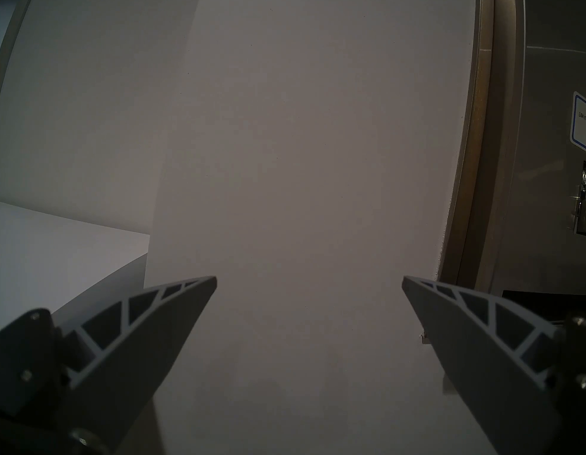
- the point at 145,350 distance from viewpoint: 7.6 centimeters
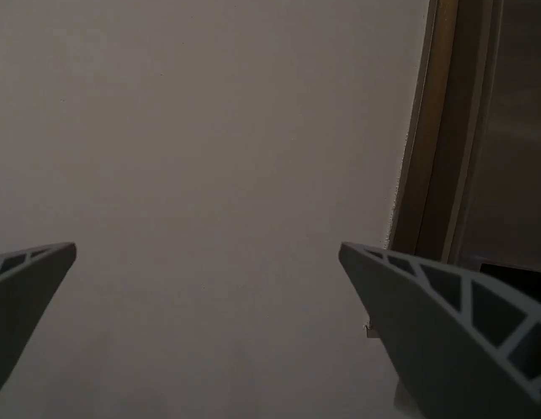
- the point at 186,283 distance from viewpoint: 27.4 centimeters
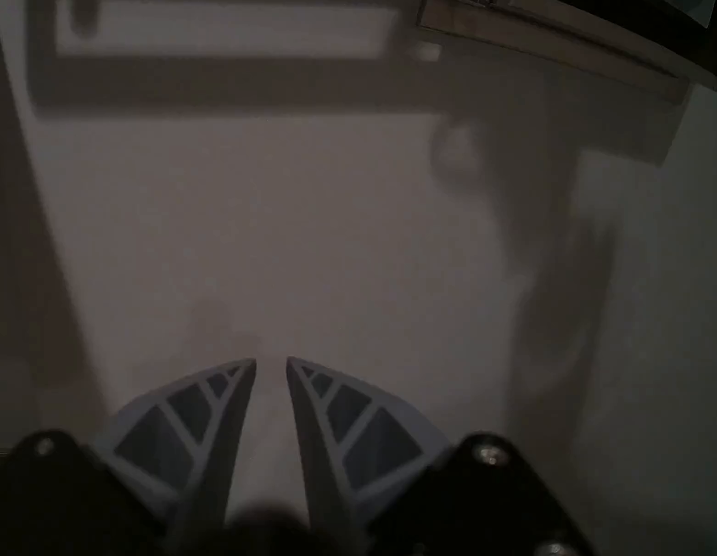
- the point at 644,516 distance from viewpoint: 75.1 centimeters
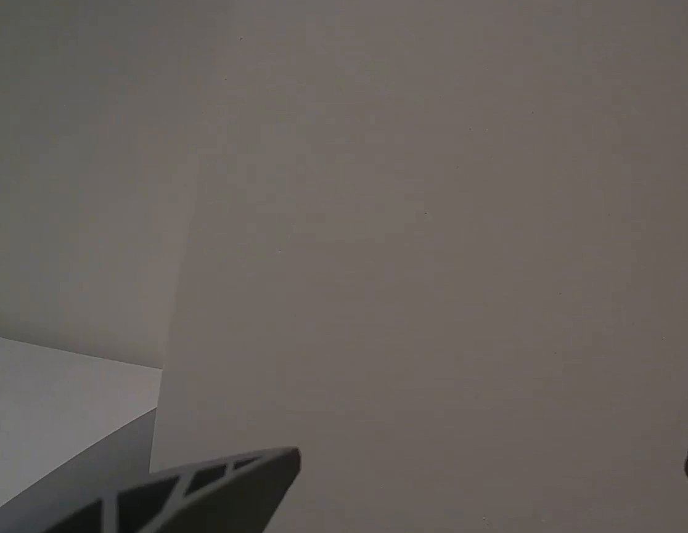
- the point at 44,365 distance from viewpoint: 47.9 centimeters
